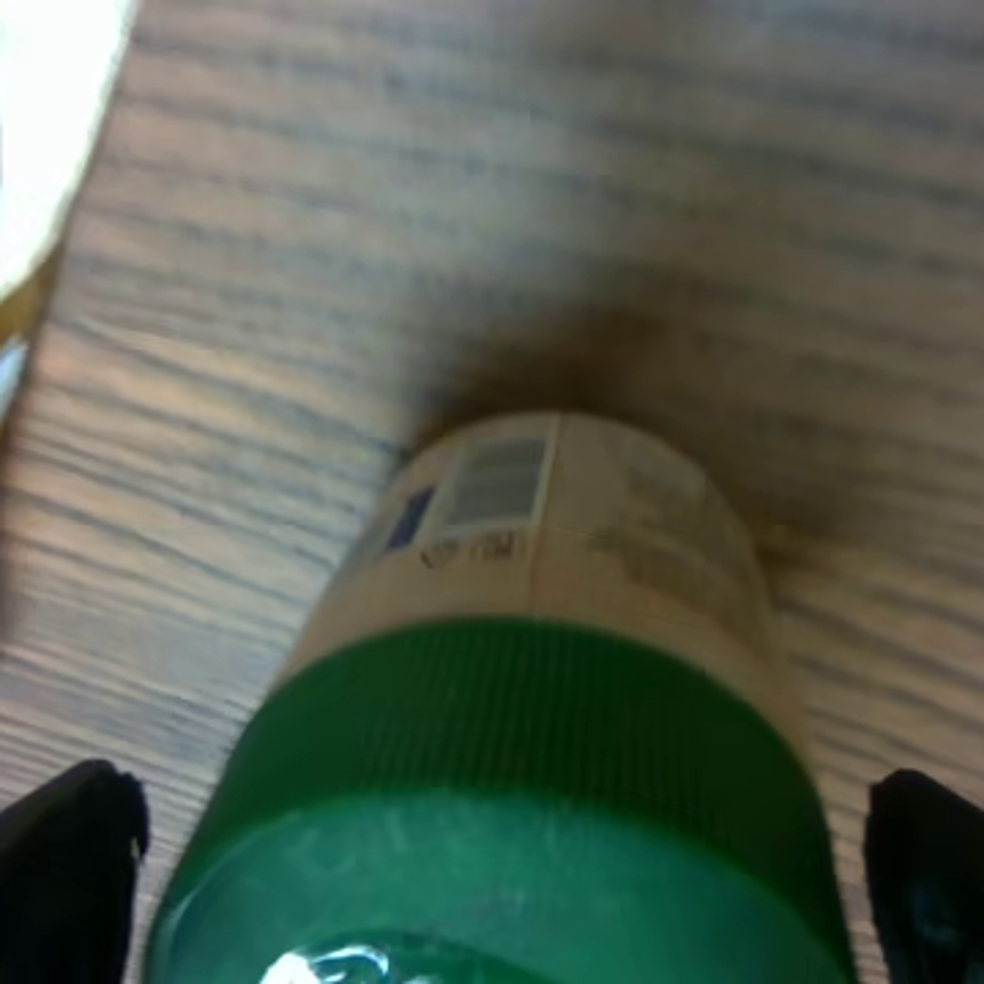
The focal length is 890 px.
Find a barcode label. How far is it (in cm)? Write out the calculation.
Pixel: (490, 501)
Opposite edges: (448, 491), (546, 477)
Apparent size = sqrt((546 - 448)^2 + (491 - 477)^2) = 99 px
Actual size: about 1.2 cm
Depth = focal length * actual size / apparent size = 890 * 1.2 / 99 = 10.8 cm
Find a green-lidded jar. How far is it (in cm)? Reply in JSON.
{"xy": [515, 807], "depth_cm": 6.6}
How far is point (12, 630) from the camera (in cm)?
17.2
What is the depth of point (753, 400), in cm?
13.8
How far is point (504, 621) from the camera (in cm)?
8.4
